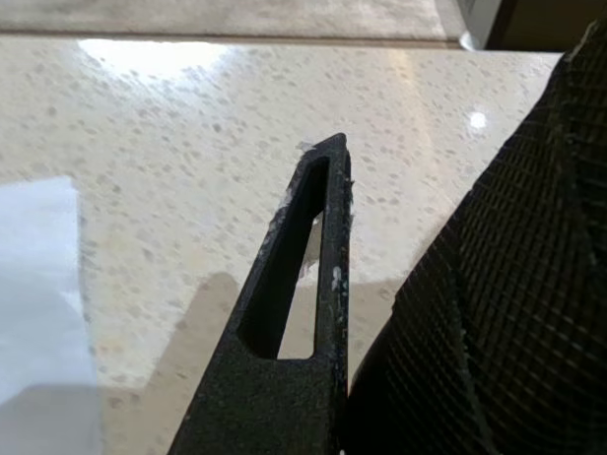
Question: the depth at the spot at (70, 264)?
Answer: 207 mm

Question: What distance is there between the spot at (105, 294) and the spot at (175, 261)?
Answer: 24 mm

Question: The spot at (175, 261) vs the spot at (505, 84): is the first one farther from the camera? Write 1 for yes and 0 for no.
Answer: 0

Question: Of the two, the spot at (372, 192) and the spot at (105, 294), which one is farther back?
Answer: the spot at (372, 192)

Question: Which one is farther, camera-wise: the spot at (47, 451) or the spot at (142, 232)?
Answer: the spot at (142, 232)

